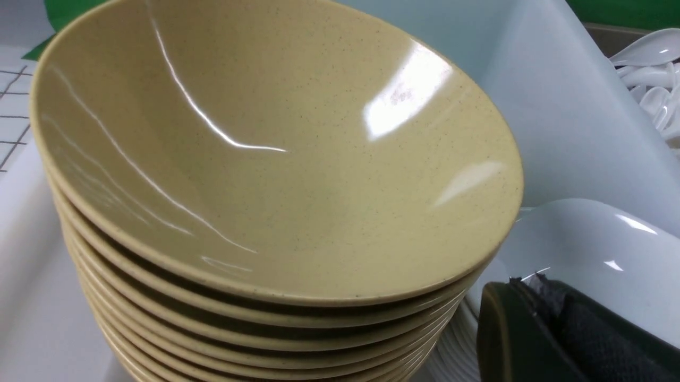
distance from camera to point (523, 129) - 0.497 m
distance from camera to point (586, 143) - 0.395 m
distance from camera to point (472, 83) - 0.279 m
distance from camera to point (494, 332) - 0.095 m
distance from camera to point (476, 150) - 0.262 m
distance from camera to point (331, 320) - 0.160 m
